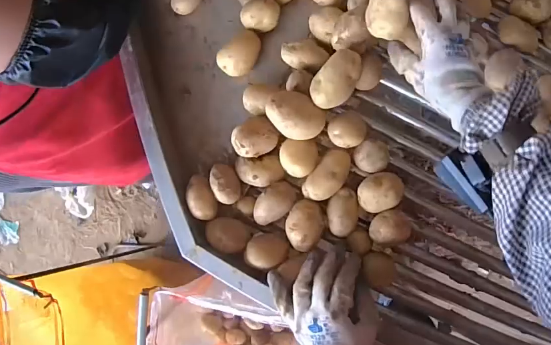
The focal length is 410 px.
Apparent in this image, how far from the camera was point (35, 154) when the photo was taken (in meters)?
0.497

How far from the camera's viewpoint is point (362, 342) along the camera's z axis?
43.4cm

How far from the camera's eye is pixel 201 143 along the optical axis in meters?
0.565

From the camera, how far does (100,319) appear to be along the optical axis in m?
1.056

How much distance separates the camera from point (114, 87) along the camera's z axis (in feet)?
2.080

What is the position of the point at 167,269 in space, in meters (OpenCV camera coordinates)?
(-0.318, 0.283, 1.143)

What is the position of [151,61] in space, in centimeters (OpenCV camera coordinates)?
(-18.7, -16.0, 57.4)

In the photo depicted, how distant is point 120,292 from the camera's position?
1.081 meters

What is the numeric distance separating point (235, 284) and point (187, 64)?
0.313m

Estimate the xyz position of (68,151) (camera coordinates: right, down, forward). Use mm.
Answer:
(-310, -25, 554)

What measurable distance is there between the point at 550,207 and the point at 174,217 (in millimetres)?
425

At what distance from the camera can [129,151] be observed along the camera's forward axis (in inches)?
27.78

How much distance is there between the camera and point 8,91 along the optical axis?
1.298ft

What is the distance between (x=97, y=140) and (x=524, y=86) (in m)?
0.593

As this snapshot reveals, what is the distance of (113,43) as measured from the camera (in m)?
0.393
